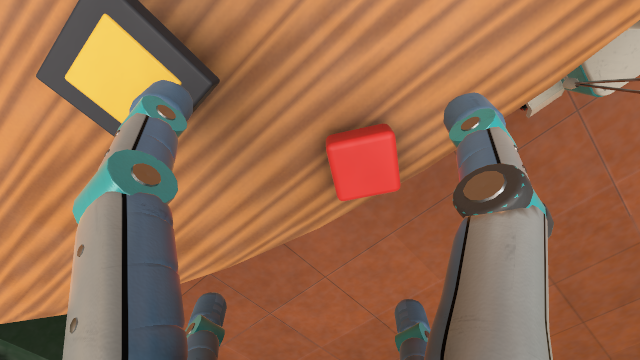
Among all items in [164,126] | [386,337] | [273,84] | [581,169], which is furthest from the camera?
[386,337]

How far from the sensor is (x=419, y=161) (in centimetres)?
23.1

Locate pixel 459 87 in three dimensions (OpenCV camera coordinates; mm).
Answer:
(101, -67, 202)

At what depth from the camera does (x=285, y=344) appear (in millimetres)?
1619

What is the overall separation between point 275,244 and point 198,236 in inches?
2.88

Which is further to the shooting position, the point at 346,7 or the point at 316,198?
the point at 316,198

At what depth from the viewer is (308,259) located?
1.315 m

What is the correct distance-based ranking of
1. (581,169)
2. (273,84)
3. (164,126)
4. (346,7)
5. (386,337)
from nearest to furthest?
(164,126), (346,7), (273,84), (581,169), (386,337)

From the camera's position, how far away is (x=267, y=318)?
1.513 meters

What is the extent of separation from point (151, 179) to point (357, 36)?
0.561ft

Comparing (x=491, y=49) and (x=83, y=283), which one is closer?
(x=83, y=283)

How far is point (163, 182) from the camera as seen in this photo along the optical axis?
0.063 metres

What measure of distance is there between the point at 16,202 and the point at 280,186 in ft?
0.779

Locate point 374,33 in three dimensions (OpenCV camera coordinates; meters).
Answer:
(0.036, -0.098, 0.187)

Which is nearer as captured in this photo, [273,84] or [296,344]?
[273,84]

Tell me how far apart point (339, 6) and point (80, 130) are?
216 mm

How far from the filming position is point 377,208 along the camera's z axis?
1.181 meters

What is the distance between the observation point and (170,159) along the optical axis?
72mm

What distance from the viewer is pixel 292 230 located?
0.265 metres

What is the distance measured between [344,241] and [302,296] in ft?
1.351

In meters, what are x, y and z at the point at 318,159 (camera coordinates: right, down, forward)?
(-0.001, -0.017, 0.229)

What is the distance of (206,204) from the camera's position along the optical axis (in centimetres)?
25.0

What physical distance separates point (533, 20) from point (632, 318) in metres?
2.195
